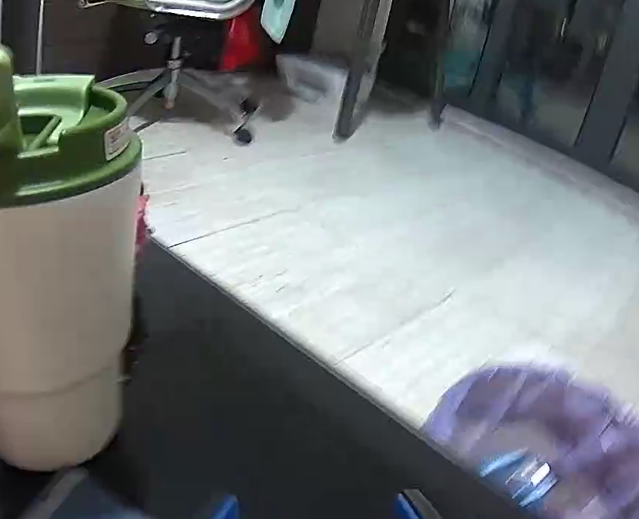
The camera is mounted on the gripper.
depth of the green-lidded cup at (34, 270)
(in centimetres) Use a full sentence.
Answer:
In this image, the depth of the green-lidded cup at (34, 270) is roughly 14.3 cm.
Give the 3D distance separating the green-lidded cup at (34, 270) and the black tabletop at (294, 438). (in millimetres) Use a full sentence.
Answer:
As the crow flies, the green-lidded cup at (34, 270) to the black tabletop at (294, 438) is 131 mm.
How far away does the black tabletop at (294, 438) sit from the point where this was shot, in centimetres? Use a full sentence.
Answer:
From the lens, the black tabletop at (294, 438) is about 22.7 cm away.
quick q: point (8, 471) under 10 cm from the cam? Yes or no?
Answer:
no
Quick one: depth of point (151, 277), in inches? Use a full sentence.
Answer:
Point (151, 277) appears at a camera distance of 12.1 in.
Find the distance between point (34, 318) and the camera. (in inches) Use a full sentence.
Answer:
From the lens, point (34, 318) is about 5.9 in away.
